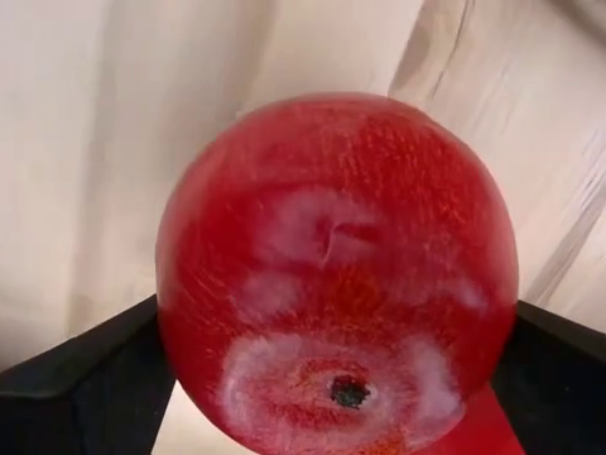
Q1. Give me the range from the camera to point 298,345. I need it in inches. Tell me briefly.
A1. The depth of point 298,345 is 2.8 inches.

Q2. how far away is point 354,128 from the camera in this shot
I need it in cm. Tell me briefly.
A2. Point 354,128 appears at a camera distance of 7.1 centimetres.

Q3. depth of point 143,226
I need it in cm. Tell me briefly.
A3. The distance between the lens and point 143,226 is 15.1 centimetres.

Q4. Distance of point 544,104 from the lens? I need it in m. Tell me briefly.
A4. From the viewpoint of this photo, point 544,104 is 0.140 metres away.

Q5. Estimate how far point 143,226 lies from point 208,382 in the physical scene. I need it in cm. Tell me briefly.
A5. Between point 208,382 and point 143,226, the distance is 9.2 centimetres.

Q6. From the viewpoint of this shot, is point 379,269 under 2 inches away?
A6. no

